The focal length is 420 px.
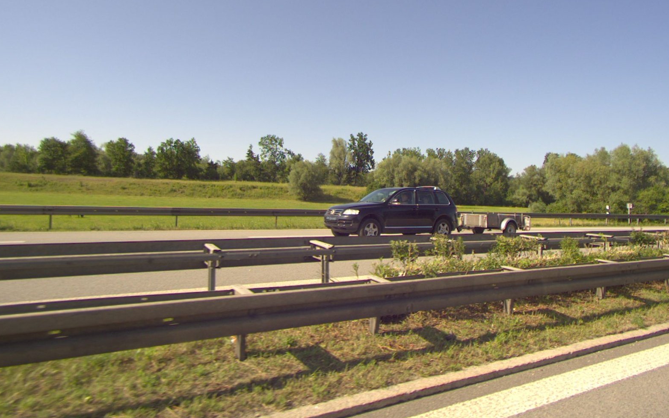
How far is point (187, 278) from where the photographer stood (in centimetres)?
614

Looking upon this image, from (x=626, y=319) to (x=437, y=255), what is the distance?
232 centimetres

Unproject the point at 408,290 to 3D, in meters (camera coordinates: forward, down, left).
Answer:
(4.00, 0.75, -0.70)

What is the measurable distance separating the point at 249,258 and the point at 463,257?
8.96 ft

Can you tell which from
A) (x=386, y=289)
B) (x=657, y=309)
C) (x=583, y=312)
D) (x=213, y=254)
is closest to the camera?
(x=386, y=289)

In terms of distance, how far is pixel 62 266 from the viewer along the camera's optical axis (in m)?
3.99

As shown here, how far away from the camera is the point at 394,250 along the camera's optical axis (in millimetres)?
5313

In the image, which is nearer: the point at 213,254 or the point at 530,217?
the point at 213,254

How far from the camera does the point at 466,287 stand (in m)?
4.39

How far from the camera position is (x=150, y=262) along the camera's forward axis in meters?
4.42

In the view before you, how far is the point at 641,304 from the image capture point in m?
5.70

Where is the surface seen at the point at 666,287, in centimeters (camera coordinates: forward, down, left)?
(675, 120, -531)

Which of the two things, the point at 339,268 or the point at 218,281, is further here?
the point at 339,268

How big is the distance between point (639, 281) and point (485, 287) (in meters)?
4.42

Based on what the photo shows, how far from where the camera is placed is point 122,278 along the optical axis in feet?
19.4

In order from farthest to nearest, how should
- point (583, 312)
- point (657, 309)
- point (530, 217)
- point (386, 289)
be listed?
point (530, 217)
point (657, 309)
point (583, 312)
point (386, 289)

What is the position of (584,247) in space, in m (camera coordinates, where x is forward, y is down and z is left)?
(7.03, 0.61, -4.17)

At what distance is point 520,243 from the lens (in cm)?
639

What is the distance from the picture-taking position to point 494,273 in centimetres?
447

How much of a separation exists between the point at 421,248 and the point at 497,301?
1212 mm

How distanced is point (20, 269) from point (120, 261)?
88 centimetres

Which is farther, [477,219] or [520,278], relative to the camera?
[477,219]

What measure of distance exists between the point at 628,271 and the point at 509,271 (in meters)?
2.55
